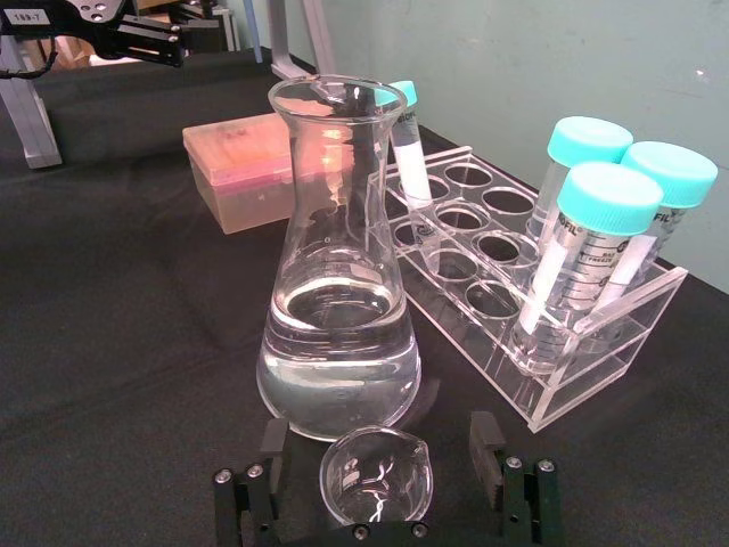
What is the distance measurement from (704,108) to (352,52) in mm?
737

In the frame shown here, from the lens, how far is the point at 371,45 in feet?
3.129

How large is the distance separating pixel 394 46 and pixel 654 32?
1.644 feet

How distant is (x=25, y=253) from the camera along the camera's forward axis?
317mm

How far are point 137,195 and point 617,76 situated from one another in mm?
573

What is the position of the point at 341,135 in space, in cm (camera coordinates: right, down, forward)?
(-0.6, -4.1, 13.2)

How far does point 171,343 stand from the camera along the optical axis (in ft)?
0.849

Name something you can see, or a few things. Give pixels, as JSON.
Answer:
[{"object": "small glass beaker", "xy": [374, 482]}]

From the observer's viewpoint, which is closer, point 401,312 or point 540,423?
point 401,312

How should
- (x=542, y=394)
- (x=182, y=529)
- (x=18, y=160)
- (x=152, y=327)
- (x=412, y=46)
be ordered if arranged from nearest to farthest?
(x=182, y=529), (x=542, y=394), (x=152, y=327), (x=18, y=160), (x=412, y=46)

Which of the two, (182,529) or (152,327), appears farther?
(152,327)

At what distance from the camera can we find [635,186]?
0.164m

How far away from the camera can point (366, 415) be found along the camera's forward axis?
208mm

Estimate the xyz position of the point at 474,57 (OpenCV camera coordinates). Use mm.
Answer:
(184, -358, 735)

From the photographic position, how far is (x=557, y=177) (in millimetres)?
212

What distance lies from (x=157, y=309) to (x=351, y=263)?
16.2cm

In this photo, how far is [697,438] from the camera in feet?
0.728

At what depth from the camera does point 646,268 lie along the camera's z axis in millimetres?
203
